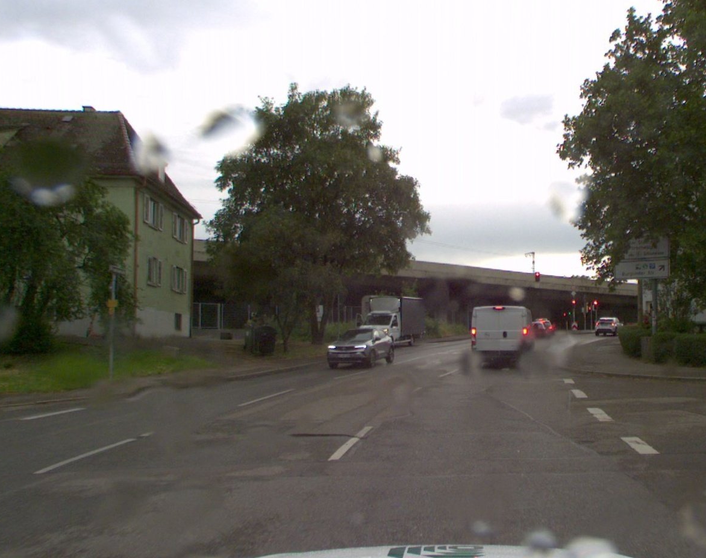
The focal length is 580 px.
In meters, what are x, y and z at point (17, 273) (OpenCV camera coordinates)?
(-10.09, -0.10, 19.52)

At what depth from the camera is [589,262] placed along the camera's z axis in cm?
2412

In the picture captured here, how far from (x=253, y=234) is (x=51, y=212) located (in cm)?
1154

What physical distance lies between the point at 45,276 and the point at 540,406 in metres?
16.2

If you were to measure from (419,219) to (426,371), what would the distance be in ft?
53.1

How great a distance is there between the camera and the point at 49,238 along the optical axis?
65.0ft

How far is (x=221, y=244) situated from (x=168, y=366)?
39.5 feet

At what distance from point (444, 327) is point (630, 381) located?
130ft

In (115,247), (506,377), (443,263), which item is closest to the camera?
(506,377)

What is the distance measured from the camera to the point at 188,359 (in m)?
22.5

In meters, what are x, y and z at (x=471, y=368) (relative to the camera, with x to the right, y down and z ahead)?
(4.37, 3.18, 20.48)

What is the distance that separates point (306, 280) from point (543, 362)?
35.9 feet

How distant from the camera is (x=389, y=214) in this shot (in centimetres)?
3285

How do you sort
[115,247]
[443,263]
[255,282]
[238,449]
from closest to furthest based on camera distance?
[238,449] < [115,247] < [255,282] < [443,263]

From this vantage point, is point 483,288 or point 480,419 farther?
point 483,288

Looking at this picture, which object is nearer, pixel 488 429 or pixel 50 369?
pixel 488 429

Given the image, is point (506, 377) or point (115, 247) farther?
point (115, 247)

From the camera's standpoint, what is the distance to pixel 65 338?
88.1 ft

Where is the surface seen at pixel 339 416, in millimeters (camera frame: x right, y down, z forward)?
(-181, 2419, 10367)

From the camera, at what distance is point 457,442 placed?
748 centimetres

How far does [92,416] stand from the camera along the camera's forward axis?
11.6 meters

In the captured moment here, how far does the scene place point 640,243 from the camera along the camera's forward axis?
805 inches

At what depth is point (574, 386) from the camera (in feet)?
45.1
